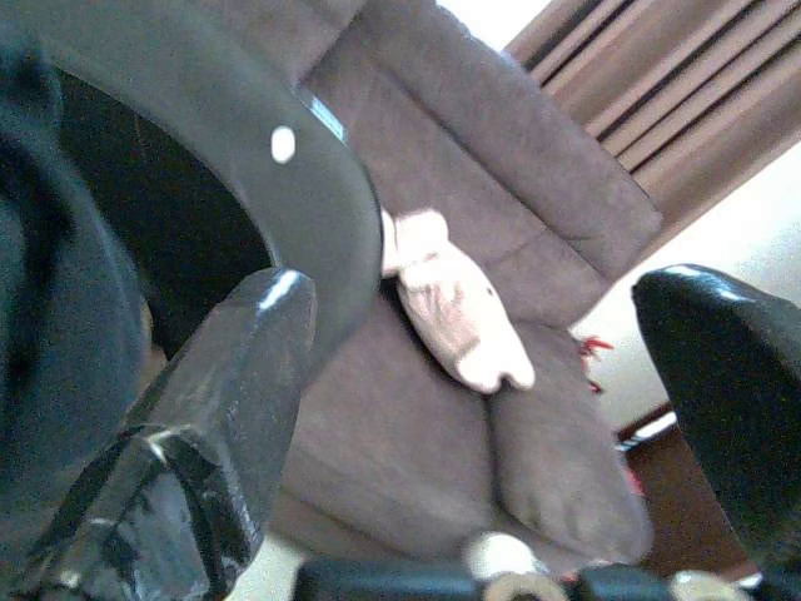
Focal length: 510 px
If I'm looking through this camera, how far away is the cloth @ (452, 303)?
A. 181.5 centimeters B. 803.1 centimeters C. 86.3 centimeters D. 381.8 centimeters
C
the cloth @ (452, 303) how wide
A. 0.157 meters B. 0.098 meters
A
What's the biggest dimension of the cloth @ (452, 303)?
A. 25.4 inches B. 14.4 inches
B
